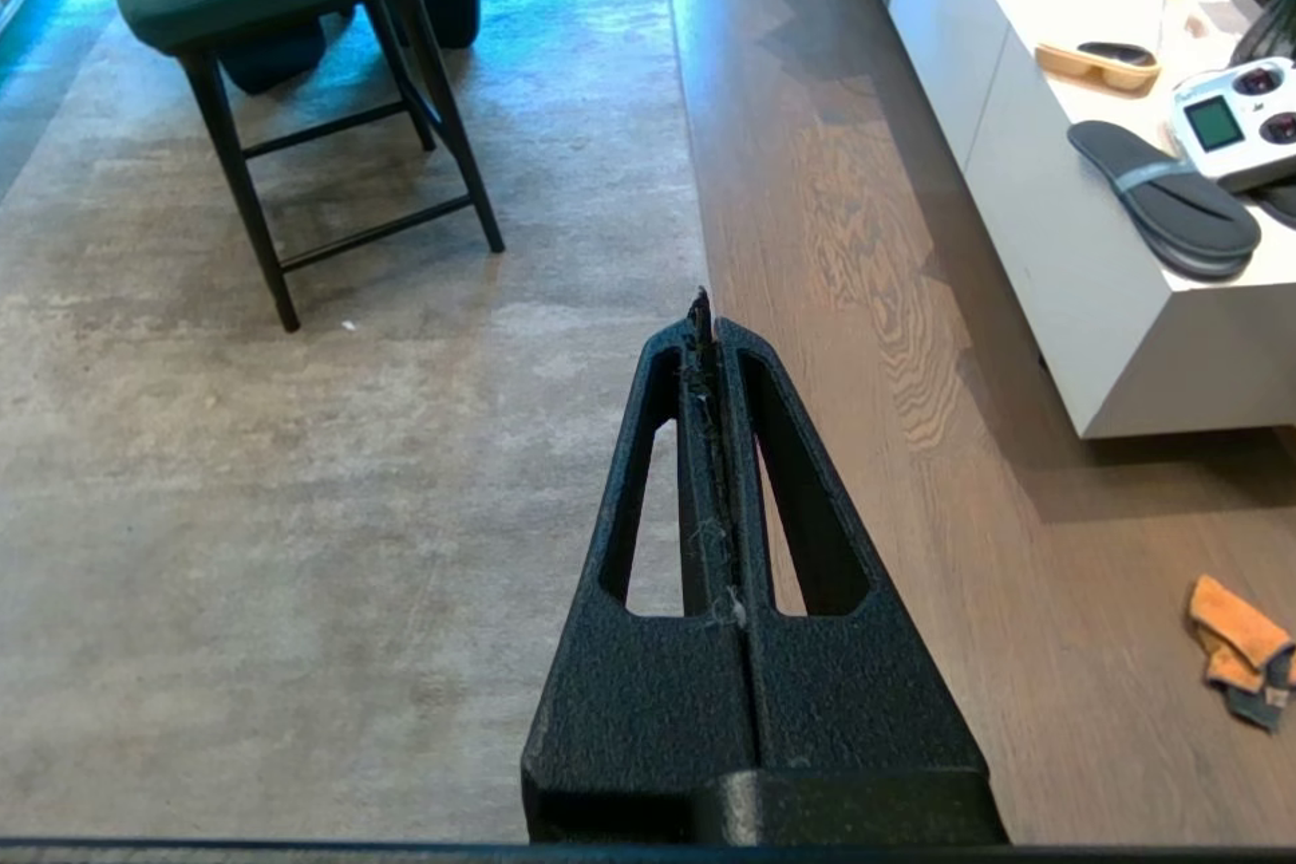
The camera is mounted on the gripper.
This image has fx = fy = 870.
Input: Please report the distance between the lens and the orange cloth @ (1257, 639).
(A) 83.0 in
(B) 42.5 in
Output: B
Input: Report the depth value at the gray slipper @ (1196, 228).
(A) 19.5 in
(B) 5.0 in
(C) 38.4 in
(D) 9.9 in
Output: C
